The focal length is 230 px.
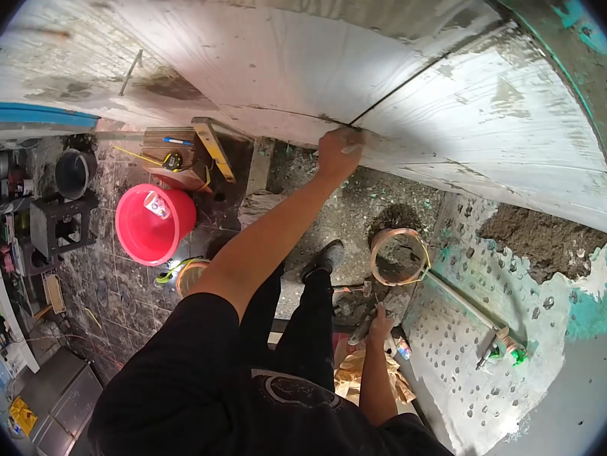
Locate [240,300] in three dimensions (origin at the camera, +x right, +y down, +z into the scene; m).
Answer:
(-0.080, 0.093, 0.283)

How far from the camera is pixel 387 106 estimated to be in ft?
0.81

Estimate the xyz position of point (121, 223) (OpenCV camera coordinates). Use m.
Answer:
(-0.832, -0.024, 0.829)

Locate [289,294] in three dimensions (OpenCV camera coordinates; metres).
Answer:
(-0.074, 0.351, 1.202)

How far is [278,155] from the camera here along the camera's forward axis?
1.03m

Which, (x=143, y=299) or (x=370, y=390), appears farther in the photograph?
(x=143, y=299)

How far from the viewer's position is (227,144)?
3.429 feet

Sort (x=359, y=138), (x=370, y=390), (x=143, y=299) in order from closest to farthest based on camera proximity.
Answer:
1. (x=359, y=138)
2. (x=370, y=390)
3. (x=143, y=299)

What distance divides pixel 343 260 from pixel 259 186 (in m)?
0.56

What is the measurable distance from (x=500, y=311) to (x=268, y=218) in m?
0.91

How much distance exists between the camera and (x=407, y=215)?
117.3 centimetres

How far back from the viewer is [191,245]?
3.883 feet

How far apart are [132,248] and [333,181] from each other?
97.9 centimetres

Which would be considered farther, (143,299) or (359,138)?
(143,299)

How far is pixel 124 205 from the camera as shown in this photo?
2.774 ft

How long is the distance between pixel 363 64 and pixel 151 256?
1121 mm

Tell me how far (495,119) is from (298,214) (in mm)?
289

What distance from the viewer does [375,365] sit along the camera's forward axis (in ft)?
1.50

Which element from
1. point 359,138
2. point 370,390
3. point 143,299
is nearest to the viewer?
point 359,138

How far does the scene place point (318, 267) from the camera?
1.08 meters

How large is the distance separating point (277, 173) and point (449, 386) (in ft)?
4.27

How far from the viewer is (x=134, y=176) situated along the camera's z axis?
3.534 ft
